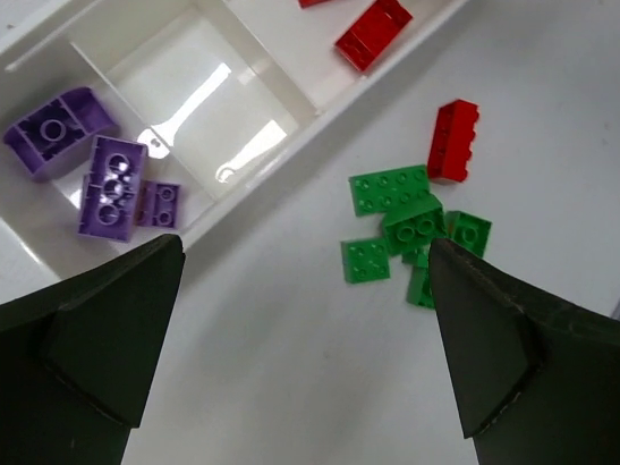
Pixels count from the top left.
Sweeping your gaze from the left side of the picture, which of the purple brick at (160, 197) or the green four-stud lego at (364, 255) would you notice earlier?
1: the purple brick
2: the green four-stud lego
Answer: 1
Suppose the purple lego at (49, 141) is rotated so it points at the purple brick at (160, 197). Does it then point left or right in the camera's view?
1: left
2: right
Answer: 2
Suppose a pointer is wrongly resting on the green four-stud lego at (364, 255) instead of the purple lego at (49, 141). To fix it, should it slide right or left in the picture?
1: left
2: right
Answer: 1
